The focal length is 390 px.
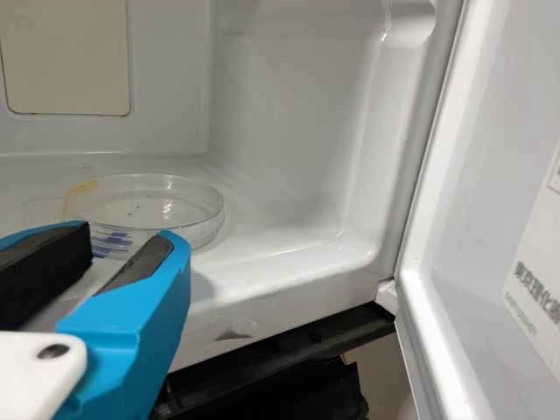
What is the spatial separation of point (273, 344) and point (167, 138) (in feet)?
0.729

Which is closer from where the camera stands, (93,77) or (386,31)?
(386,31)

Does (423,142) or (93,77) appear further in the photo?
(93,77)

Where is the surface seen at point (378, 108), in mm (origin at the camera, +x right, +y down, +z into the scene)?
(51, -53, 207)

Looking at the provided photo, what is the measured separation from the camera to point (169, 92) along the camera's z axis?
1.102 ft

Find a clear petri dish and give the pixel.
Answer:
(162, 205)

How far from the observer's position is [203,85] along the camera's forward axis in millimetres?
343

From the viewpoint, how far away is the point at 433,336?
16.6 centimetres

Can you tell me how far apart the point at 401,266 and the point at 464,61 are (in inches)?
4.00

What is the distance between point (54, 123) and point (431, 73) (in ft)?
0.927

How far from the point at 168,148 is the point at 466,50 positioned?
0.257 metres

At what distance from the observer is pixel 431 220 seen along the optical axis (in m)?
0.192

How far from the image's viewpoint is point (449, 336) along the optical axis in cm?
16.4

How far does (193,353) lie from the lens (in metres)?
0.172

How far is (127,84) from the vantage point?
323mm

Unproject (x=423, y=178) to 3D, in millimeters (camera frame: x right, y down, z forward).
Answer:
(69, -15, 191)

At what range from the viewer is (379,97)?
0.206 meters

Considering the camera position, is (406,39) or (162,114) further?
(162,114)
